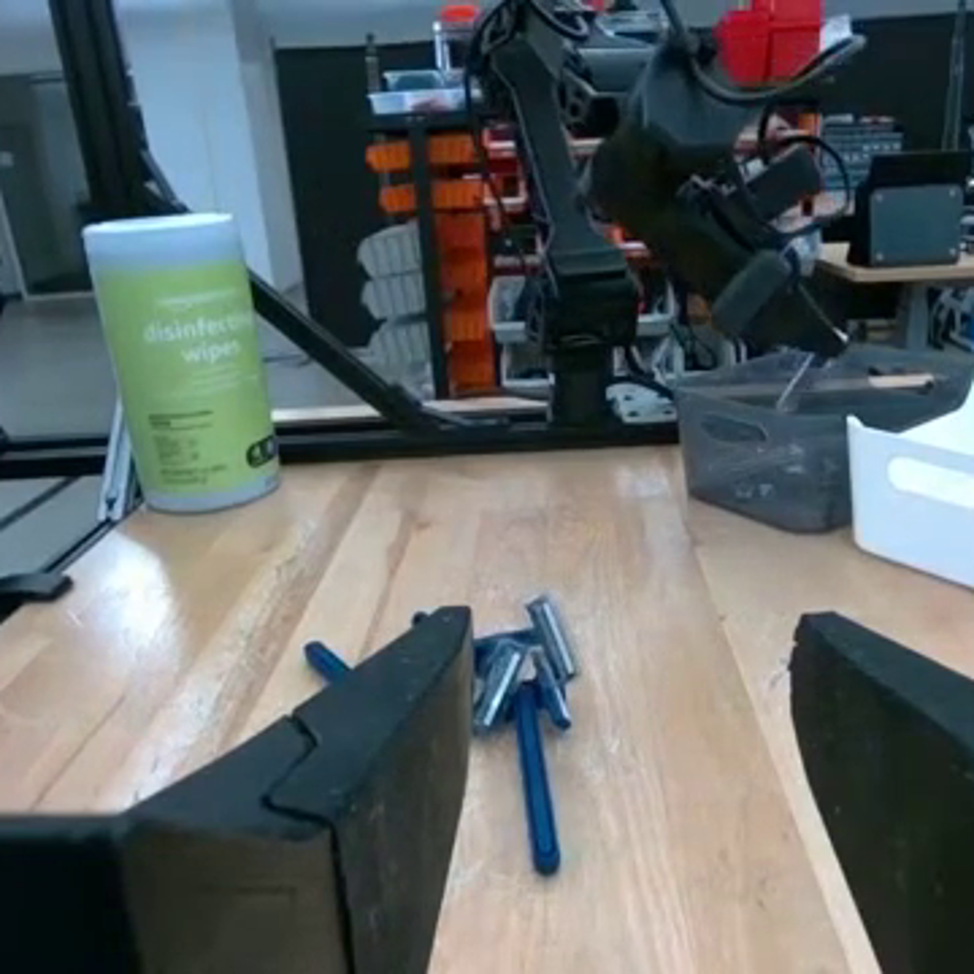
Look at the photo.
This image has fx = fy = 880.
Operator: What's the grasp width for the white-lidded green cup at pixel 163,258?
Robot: 101 mm.
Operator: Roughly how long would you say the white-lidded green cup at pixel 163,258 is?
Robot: 209 mm.
